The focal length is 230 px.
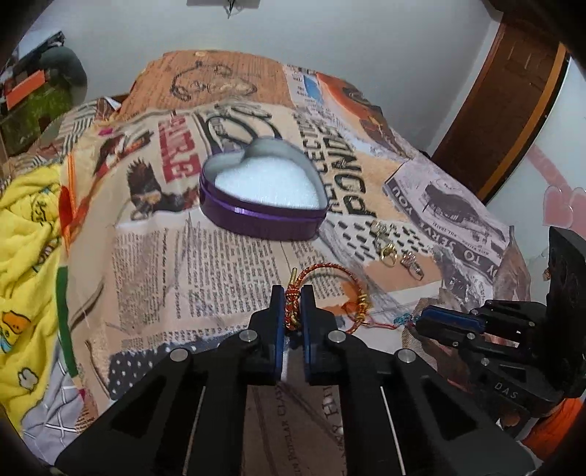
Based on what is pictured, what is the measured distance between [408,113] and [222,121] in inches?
75.88

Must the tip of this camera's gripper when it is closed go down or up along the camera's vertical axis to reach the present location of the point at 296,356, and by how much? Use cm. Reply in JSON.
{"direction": "down", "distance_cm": 3.6}

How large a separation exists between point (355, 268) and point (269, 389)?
0.380 feet

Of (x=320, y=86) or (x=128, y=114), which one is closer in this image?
(x=128, y=114)

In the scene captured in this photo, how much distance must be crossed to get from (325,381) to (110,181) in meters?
0.27

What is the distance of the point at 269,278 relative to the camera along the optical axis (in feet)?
0.48

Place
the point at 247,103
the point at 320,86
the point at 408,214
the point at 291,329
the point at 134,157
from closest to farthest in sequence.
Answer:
the point at 291,329 < the point at 134,157 < the point at 408,214 < the point at 247,103 < the point at 320,86

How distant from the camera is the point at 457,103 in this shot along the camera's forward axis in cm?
142.6

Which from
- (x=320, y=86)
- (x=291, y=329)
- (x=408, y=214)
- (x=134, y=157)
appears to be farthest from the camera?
(x=320, y=86)

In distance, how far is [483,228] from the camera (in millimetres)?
248

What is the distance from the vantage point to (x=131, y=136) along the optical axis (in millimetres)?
232

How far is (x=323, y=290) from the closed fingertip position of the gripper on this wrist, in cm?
3.1

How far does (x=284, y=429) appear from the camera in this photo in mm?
91

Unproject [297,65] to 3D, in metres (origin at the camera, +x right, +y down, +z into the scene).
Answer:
(0.021, -1.084, 1.128)

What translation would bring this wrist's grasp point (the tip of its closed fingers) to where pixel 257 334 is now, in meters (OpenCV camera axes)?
(-0.014, 0.003, -0.051)

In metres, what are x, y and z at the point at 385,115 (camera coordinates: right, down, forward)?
(0.749, -0.990, 1.548)

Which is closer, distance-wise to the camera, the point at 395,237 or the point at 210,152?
the point at 210,152

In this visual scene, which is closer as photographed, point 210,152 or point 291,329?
point 291,329

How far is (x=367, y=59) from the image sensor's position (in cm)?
113.1

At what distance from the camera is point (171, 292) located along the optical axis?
126mm

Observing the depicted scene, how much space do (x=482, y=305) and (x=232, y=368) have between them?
0.29 m

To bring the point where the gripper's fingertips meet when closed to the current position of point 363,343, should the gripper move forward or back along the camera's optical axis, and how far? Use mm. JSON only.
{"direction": "back", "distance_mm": 57}

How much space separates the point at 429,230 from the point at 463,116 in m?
2.09

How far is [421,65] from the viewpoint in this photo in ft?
3.82

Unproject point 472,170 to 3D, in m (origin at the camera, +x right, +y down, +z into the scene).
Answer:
(1.533, -0.562, 1.423)

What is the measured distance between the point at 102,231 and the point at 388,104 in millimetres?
1922

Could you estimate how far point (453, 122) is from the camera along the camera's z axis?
1.54 m
